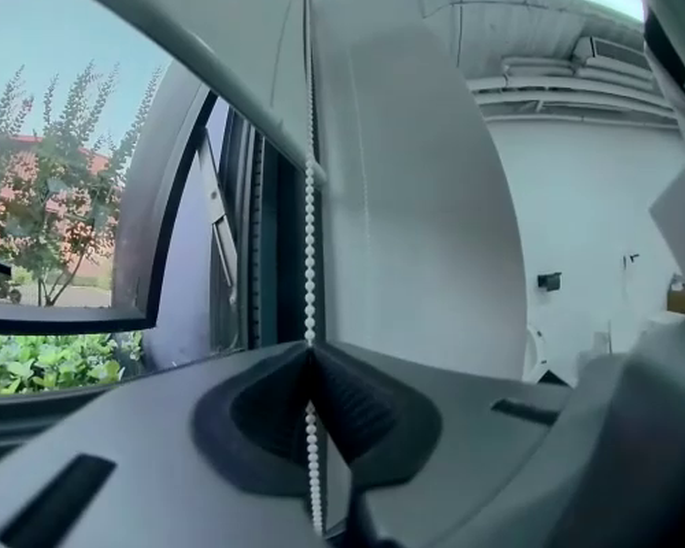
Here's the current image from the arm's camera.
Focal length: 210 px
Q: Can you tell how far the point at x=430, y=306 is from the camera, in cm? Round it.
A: 22 centimeters
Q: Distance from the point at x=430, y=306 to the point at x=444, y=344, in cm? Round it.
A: 4 centimeters
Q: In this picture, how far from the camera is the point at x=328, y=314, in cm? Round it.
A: 25 centimeters
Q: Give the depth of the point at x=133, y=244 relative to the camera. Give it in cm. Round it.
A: 22 centimeters
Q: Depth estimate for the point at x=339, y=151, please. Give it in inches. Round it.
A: 10 inches
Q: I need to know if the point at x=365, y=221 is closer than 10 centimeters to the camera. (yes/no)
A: no
